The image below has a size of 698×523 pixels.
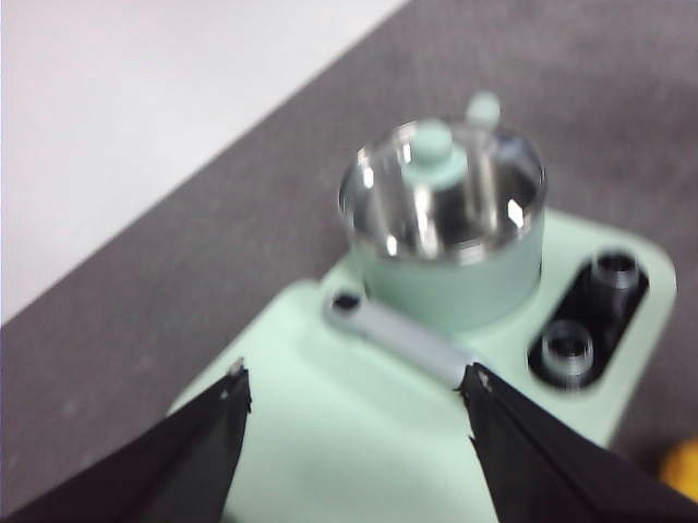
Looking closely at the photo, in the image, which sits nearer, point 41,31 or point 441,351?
point 441,351

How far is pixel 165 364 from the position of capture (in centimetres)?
51.3

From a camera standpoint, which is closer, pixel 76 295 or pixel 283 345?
pixel 283 345

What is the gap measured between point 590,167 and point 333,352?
39.3 centimetres

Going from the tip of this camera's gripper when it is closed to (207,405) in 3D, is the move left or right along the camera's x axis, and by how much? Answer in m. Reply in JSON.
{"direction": "left", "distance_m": 0.029}

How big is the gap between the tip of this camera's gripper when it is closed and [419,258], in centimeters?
21.1

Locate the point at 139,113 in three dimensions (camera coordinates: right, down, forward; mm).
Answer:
(-287, -195, 656)

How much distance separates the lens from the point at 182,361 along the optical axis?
51.0 centimetres

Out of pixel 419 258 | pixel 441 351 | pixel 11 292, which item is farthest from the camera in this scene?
pixel 11 292

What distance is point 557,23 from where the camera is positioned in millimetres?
809

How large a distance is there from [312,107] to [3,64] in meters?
0.414

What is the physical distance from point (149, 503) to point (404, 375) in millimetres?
278

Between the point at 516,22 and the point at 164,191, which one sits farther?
the point at 516,22

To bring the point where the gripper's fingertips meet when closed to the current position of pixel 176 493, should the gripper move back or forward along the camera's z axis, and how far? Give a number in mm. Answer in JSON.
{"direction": "back", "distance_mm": 49}

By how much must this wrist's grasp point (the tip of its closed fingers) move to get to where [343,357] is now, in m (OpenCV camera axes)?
(-0.010, 0.044, 0.232)

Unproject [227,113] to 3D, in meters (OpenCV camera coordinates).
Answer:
(-0.199, -0.228, 0.762)

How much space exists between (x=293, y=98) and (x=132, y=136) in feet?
0.929

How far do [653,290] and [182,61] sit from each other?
0.625 meters

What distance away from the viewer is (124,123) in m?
0.646

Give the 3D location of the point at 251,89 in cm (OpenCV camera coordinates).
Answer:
(-16.6, -27.1, 78.2)

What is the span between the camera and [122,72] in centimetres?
62.2

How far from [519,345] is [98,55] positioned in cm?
57.6

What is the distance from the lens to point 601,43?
2.430ft

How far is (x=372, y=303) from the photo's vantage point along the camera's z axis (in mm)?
347

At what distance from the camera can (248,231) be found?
0.630m

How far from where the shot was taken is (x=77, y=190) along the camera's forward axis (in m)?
0.629

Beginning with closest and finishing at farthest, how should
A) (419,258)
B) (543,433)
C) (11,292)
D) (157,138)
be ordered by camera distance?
(543,433)
(419,258)
(11,292)
(157,138)
